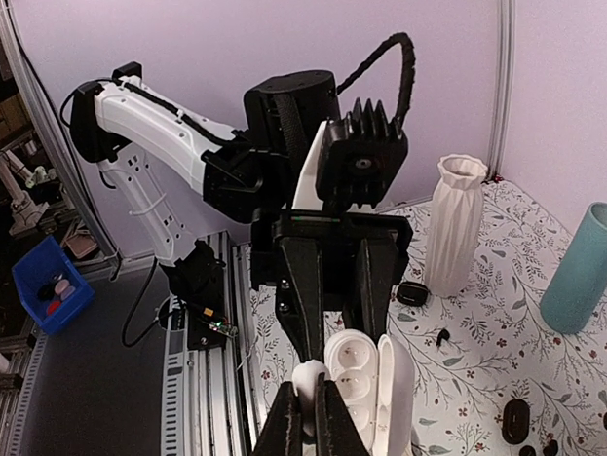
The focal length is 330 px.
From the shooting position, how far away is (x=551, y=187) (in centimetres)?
61.6

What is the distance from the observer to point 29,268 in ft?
2.170

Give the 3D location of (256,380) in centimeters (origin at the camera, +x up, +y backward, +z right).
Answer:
(-23.6, -47.5, -7.2)

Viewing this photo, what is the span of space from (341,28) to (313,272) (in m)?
0.558

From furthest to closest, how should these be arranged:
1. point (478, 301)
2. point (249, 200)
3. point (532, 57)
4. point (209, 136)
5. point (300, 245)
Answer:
point (532, 57)
point (478, 301)
point (209, 136)
point (249, 200)
point (300, 245)

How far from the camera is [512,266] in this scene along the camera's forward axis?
55.5 cm

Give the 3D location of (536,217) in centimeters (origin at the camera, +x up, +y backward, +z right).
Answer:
(2.2, -64.1, 54.0)

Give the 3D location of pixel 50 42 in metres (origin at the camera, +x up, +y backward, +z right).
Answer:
(0.346, -0.428, -0.476)

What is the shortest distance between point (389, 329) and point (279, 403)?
473mm

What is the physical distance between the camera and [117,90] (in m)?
0.325

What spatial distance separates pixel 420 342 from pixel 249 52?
581 mm

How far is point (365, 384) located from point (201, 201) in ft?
2.163

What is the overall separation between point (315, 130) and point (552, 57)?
0.643 m

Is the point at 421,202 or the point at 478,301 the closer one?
the point at 478,301

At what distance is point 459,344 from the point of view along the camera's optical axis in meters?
0.462

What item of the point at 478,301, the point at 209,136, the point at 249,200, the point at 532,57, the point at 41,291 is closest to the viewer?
the point at 249,200

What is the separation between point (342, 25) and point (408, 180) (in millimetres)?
411

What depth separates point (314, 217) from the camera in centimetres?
19.7

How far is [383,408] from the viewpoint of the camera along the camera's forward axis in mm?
127

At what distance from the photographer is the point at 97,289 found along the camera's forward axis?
2.238 feet

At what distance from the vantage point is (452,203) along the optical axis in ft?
1.384

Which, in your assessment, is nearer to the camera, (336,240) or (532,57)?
(336,240)
